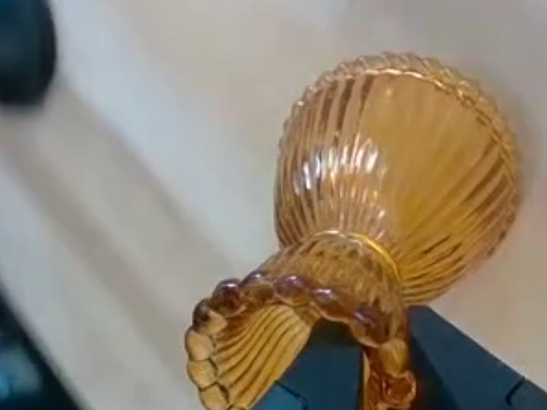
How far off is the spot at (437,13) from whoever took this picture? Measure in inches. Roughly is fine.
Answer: About 6 inches
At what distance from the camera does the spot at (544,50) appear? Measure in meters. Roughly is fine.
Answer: About 0.14 meters
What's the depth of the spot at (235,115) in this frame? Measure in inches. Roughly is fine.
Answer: About 8 inches
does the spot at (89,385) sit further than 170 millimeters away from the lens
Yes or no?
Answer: Yes
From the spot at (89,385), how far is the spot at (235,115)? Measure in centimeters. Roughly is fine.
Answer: About 15 centimeters
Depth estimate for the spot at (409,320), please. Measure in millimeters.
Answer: About 94 millimeters
